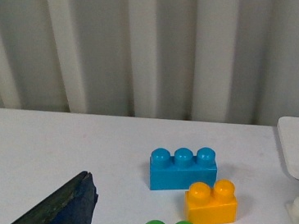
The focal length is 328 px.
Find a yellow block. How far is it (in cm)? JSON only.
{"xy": [212, 203], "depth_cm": 41.6}
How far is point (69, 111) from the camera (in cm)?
74.0
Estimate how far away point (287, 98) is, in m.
0.669
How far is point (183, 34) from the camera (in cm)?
63.7
